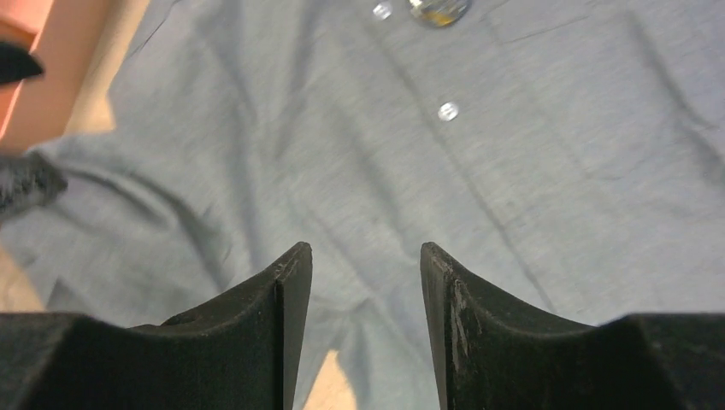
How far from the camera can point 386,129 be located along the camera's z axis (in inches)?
10.44

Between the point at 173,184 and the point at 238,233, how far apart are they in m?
0.064

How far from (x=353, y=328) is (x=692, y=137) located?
0.865 feet

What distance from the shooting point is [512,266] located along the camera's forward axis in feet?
0.841

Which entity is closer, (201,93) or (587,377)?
(587,377)

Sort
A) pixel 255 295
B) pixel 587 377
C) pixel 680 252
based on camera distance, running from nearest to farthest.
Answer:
pixel 587 377
pixel 255 295
pixel 680 252

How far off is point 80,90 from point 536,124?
1.160 feet

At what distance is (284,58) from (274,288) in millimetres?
220

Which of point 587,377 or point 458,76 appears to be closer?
point 587,377

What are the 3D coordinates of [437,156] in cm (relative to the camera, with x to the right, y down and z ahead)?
(4.8, -3.8, 26.1)

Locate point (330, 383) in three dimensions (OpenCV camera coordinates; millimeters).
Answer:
(-30, 130, 279)

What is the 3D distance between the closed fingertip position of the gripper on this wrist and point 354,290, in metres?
0.125

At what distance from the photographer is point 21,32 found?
0.259 m

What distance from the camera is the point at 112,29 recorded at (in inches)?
11.58

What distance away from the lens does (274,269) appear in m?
0.111

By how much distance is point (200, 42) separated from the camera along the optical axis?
277 millimetres

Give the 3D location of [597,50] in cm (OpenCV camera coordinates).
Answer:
(15.4, -10.8, 24.8)

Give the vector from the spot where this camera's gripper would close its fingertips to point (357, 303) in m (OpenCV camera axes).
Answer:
(-0.007, 0.052, 0.119)

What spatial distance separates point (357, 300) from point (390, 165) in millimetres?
100

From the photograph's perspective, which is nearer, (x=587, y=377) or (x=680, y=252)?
(x=587, y=377)

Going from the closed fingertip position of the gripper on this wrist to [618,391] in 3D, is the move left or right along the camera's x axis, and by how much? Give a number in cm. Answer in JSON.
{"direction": "right", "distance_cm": 2.7}

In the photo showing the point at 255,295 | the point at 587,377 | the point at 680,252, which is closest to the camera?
the point at 587,377

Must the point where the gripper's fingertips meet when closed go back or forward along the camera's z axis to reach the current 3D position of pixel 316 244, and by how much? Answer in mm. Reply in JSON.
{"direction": "forward", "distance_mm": 120}

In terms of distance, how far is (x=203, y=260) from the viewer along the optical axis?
0.284 metres

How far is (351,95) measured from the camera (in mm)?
267

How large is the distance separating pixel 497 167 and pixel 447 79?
2.80 inches

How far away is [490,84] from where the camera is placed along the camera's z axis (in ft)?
0.840
